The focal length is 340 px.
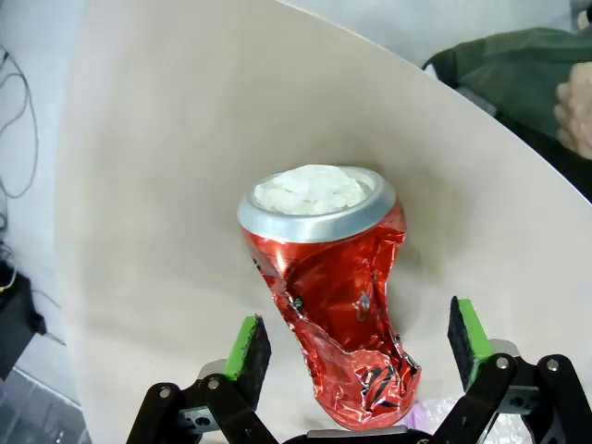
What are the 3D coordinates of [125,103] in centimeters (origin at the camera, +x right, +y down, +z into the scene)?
(-7.1, -5.1, 12.0)

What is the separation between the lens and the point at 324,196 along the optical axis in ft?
0.338

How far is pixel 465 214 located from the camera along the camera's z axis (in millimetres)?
134

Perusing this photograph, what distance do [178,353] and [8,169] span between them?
1550mm

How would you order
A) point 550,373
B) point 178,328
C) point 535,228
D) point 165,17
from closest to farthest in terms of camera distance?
point 550,373 < point 165,17 < point 535,228 < point 178,328

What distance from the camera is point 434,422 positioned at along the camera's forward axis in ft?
0.727

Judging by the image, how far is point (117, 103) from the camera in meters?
0.120

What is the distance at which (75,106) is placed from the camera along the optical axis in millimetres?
121

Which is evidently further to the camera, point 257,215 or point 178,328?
point 178,328

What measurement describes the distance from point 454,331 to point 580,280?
10.9 centimetres

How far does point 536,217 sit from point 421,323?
3.20 inches

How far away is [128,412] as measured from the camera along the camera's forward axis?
25.9cm

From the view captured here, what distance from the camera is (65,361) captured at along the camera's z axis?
1784mm

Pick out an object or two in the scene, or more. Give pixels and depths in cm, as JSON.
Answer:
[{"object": "crumpled red can", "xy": [324, 277], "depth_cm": 10.4}]

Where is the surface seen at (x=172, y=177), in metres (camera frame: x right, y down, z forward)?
(-0.053, -0.021, 0.136)

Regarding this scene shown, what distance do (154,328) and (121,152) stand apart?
0.362ft

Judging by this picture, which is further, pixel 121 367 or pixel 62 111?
pixel 121 367

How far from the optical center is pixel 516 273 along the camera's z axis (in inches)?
5.80
